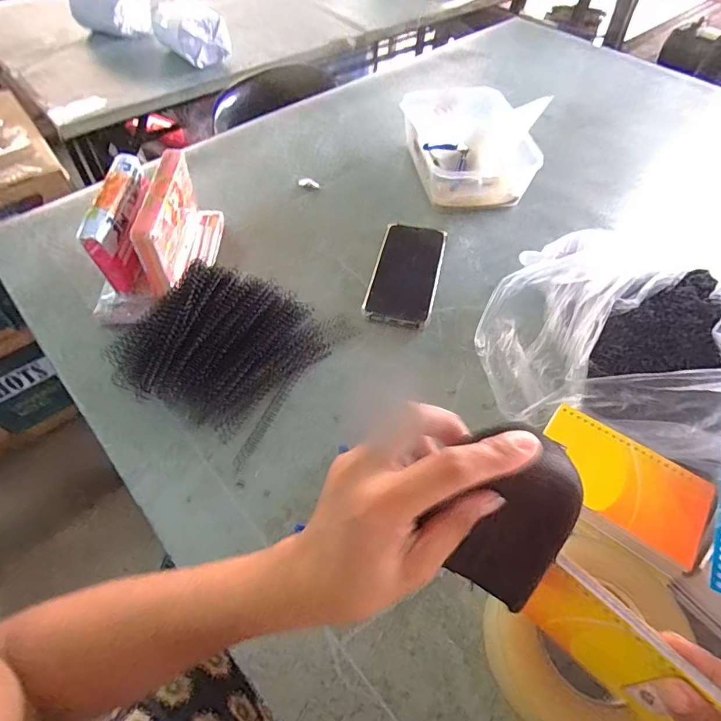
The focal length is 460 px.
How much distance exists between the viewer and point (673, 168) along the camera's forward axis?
0.769m

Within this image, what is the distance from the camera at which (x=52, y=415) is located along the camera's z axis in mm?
1392

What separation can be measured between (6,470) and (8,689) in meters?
1.523

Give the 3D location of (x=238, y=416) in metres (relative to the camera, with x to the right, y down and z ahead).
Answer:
(-0.123, 0.056, 0.462)

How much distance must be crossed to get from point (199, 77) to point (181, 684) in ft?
4.679

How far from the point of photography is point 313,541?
0.749 ft

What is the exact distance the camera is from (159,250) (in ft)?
1.623

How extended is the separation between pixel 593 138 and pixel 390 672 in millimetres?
879

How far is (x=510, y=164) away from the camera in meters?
0.657

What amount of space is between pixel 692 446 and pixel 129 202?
0.628 metres

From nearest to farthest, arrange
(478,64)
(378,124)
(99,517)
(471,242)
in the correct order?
(471,242), (378,124), (478,64), (99,517)

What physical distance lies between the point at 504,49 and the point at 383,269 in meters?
0.796

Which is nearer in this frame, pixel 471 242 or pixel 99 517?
pixel 471 242

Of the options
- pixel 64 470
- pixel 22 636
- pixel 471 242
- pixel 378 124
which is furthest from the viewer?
pixel 64 470

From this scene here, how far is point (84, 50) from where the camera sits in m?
1.494

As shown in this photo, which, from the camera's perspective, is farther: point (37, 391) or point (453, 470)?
point (37, 391)

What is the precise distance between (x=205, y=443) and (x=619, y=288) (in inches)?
18.06

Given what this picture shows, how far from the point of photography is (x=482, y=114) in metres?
0.779

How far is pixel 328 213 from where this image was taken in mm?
682

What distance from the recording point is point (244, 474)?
17.02 inches

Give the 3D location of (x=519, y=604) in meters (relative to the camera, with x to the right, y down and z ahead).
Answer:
(0.090, 0.138, 0.260)

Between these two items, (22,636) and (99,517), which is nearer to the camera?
(22,636)

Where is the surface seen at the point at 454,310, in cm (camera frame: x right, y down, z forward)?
(11.4, -6.1, 55.6)
